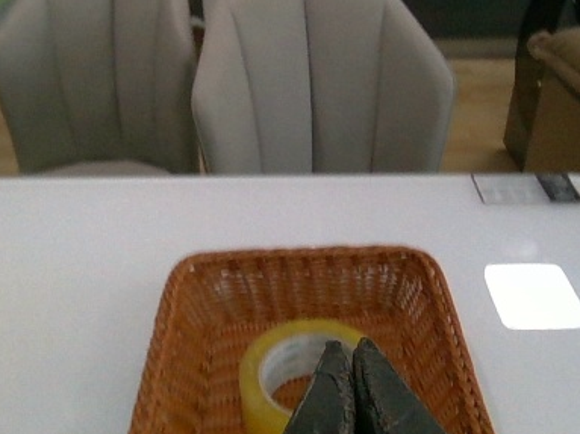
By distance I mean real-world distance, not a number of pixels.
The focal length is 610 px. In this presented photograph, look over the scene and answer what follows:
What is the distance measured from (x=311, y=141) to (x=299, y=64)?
0.149 m

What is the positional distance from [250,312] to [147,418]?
0.582 feet

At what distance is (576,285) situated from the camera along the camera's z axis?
0.643 meters

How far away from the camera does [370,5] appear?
3.473 ft

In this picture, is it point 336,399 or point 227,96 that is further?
point 227,96

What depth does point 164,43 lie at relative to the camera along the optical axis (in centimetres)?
131.1

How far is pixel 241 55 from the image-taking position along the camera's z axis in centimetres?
110.0

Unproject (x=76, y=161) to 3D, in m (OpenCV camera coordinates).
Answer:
(-0.532, -0.140, 1.512)

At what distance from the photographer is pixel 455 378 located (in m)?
0.440

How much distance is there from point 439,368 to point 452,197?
368 mm

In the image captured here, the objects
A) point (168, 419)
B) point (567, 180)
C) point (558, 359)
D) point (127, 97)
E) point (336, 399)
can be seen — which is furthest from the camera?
point (127, 97)

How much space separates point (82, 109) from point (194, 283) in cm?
103.1

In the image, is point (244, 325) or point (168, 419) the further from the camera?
point (244, 325)

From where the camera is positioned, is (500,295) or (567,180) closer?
(500,295)

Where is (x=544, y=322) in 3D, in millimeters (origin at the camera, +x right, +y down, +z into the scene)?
(251, 105, 588)

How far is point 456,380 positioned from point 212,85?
29.35 inches

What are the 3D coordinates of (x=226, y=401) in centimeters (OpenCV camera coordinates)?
(-5.2, 15.0, 48.9)

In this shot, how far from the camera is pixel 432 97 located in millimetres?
1033

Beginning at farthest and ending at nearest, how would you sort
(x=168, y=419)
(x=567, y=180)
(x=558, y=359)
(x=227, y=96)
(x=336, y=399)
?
(x=227, y=96)
(x=567, y=180)
(x=558, y=359)
(x=168, y=419)
(x=336, y=399)

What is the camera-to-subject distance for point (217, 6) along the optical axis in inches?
43.34

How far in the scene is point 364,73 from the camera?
1.093 meters

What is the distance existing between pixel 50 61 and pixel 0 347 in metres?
0.981

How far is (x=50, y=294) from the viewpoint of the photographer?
630 mm
